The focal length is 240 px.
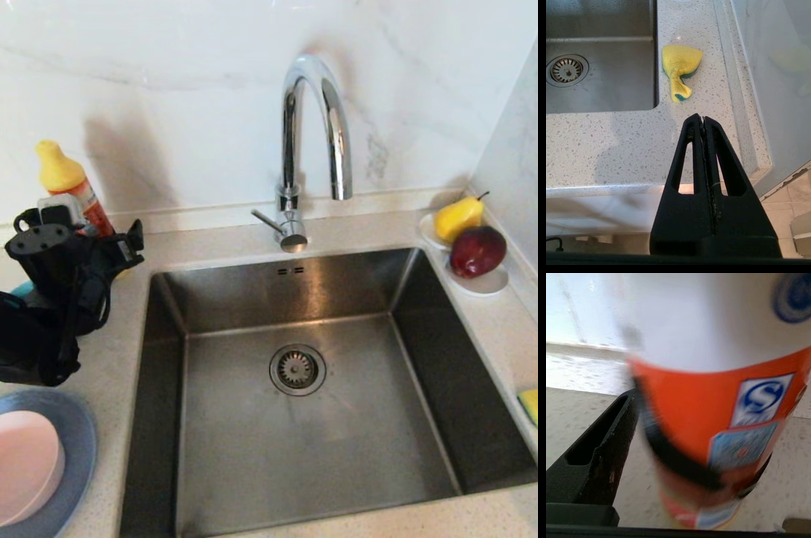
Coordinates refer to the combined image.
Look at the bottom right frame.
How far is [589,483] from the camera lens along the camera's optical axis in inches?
3.09

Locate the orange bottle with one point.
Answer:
(725,420)

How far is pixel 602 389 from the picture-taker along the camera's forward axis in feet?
0.784

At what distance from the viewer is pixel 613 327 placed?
0.201 meters

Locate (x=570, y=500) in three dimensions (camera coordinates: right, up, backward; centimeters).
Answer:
(-3.0, -2.7, -7.0)

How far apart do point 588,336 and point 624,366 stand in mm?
38

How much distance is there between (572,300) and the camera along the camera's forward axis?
0.630 ft

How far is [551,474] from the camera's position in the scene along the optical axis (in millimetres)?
79

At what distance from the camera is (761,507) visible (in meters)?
0.167

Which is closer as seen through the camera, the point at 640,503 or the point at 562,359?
the point at 640,503

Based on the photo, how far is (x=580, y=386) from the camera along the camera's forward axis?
24.2 centimetres

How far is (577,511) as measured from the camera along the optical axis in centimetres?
6.6

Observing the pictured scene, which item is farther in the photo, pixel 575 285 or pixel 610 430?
pixel 575 285

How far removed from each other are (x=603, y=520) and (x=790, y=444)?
18.5 centimetres

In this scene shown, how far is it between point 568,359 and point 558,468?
166 mm

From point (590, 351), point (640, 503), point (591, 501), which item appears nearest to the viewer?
point (591, 501)

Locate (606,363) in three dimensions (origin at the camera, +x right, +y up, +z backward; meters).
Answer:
(-0.062, 0.037, -0.219)

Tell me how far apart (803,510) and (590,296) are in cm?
22.5
